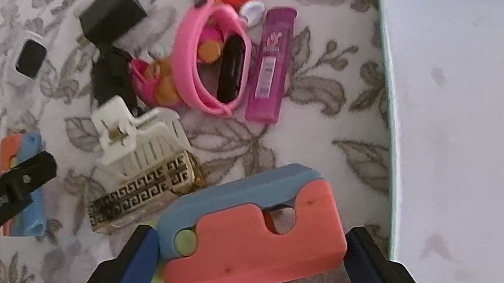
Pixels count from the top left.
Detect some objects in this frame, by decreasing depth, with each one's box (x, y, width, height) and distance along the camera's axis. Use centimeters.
- black and white plastic object: [5, 32, 42, 54], 25.9 cm
- purple lip balm tube: [245, 7, 52, 117], 18.2 cm

